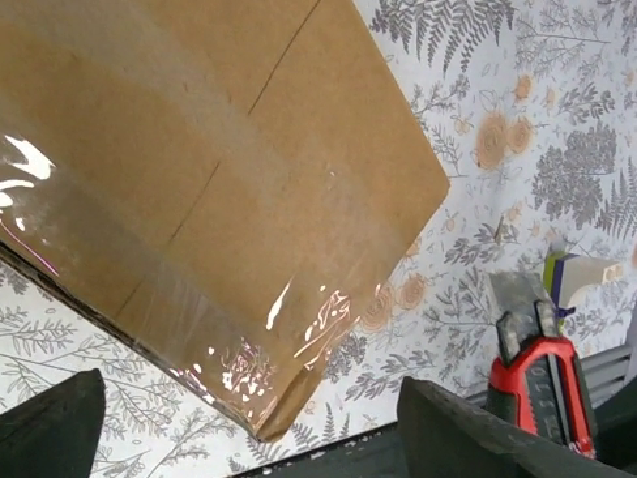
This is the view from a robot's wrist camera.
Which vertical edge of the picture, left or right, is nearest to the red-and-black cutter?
right
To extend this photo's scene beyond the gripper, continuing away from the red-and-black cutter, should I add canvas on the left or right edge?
left
